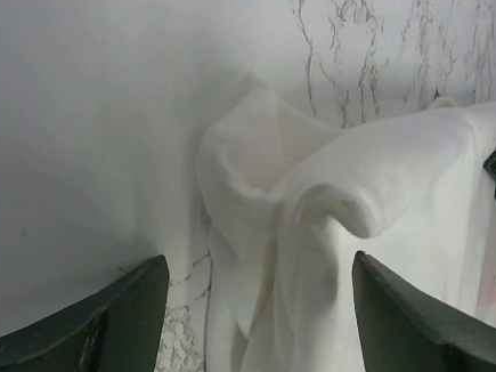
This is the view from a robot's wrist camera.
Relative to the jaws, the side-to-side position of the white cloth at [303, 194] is 1.5 cm right.
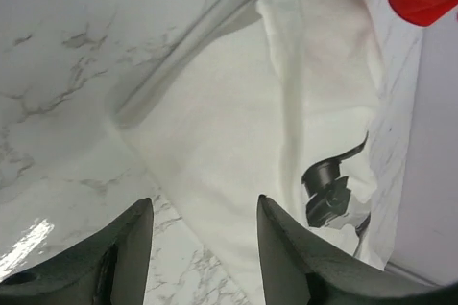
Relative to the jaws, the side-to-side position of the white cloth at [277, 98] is 4.9 cm right.
